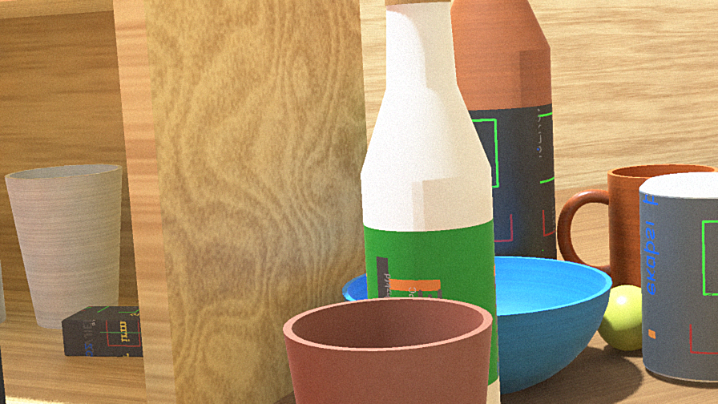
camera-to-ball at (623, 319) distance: 27.2 inches
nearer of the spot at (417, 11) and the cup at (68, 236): the spot at (417, 11)
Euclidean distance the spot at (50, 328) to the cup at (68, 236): 2.6 inches
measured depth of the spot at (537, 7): 55.4 inches
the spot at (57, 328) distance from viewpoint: 30.4 inches
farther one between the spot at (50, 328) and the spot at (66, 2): the spot at (50, 328)
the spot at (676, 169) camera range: 33.1 inches
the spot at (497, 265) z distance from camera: 28.8 inches
